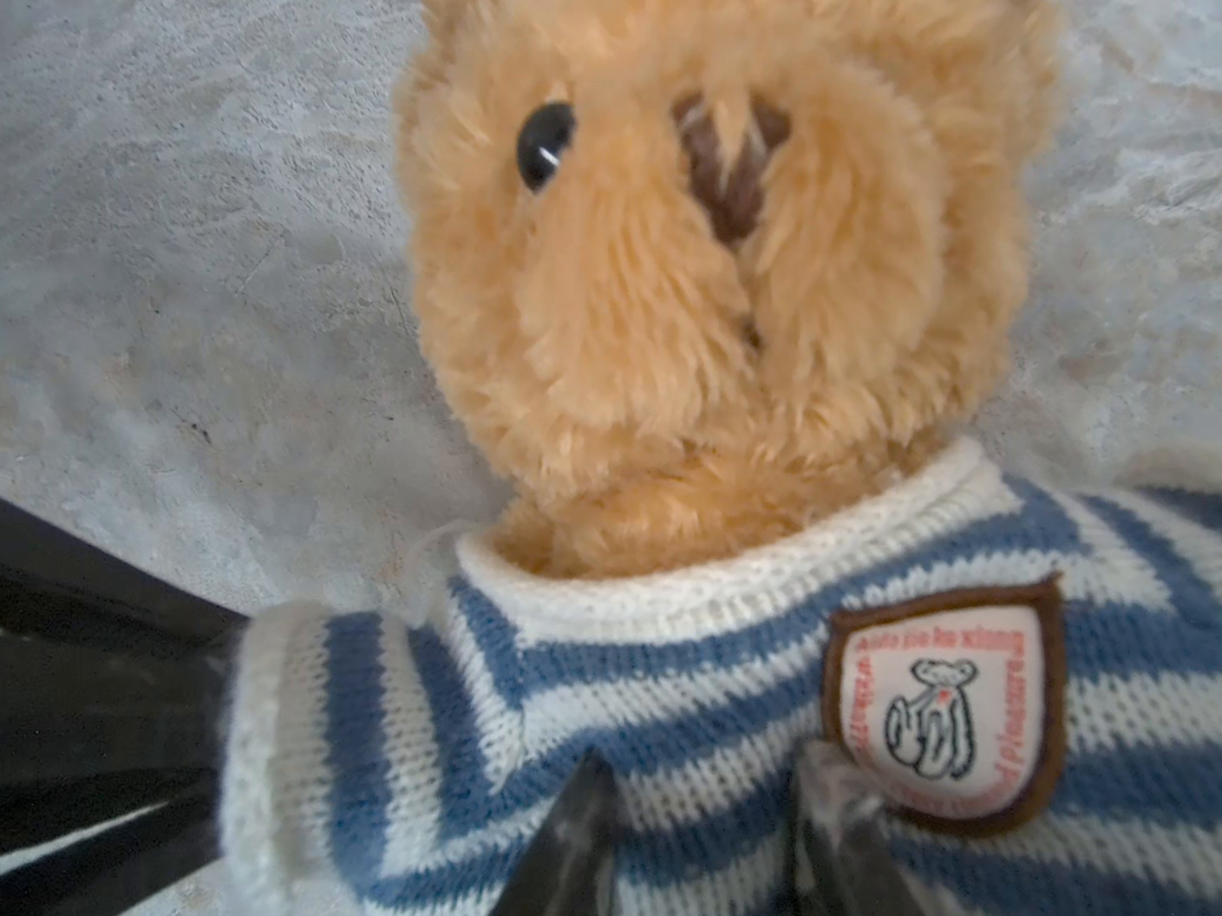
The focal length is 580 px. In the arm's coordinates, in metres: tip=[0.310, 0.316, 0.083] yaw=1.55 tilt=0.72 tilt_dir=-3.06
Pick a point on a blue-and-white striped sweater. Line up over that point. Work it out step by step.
Blue-and-white striped sweater: pixel (702, 668)
Where the gripper would land: (684, 780)
Offset right in the image ≈ 0.004 m
Offset up in the image ≈ 0.018 m
Image right, in the arm's axes = (cos(yaw), sin(yaw)) = (cos(1.55), sin(1.55)) = (0.021, 1.000)
Image up, in the arm's axes = (-sin(yaw), cos(yaw)) = (-1.000, 0.021)
Move = offset right * image right + offset up * image up = 0.004 * (0.021, 1.000) + 0.018 * (-1.000, 0.021) = (-0.018, 0.004) m
Goal = tip + move = (0.310, 0.316) + (-0.018, 0.004) = (0.292, 0.320) m
Length of the move = sqrt((-0.018)^2 + 0.004^2) = 0.018 m
Lined up before the move (within 0.02 m)? 0.018 < 0.02, so yes
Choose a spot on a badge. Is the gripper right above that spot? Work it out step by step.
Badge: pixel (944, 705)
Where the gripper would land: (684, 780)
Offset right in the image ≈ 0.037 m
Offset up in the image ≈ 0.013 m
Image right, in the arm's axes = (cos(yaw), sin(yaw)) = (cos(1.55), sin(1.55)) = (0.021, 1.000)
Image up, in the arm's axes = (-sin(yaw), cos(yaw)) = (-1.000, 0.021)
Move = offset right * image right + offset up * image up = 0.037 * (0.021, 1.000) + 0.013 * (-1.000, 0.021) = (-0.012, 0.037) m
Goal = tip + move = (0.310, 0.316) + (-0.012, 0.037) = (0.298, 0.353) m
Length of the move = sqrt((-0.012)^2 + 0.037^2) = 0.039 m
Lined up (within 0.02 m)? 0.039 >= 0.02, so no
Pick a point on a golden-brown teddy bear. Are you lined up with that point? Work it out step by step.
Golden-brown teddy bear: pixel (702, 199)
Where the gripper would land: (684, 780)
Offset right in the image ≈ 0.005 m
Offset up in the image ≈ 0.076 m
Image right, in the arm's axes = (cos(yaw), sin(yaw)) = (cos(1.55), sin(1.55)) = (0.021, 1.000)
Image up, in the arm's axes = (-sin(yaw), cos(yaw)) = (-1.000, 0.021)
Move = offset right * image right + offset up * image up = 0.005 * (0.021, 1.000) + 0.076 * (-1.000, 0.021) = (-0.076, 0.007) m
Goal = tip + move = (0.310, 0.316) + (-0.076, 0.007) = (0.234, 0.323) m
Length of the move = sqrt((-0.076)^2 + 0.007^2) = 0.076 m
Lined up (within 0.02 m)? 0.076 >= 0.02, so no
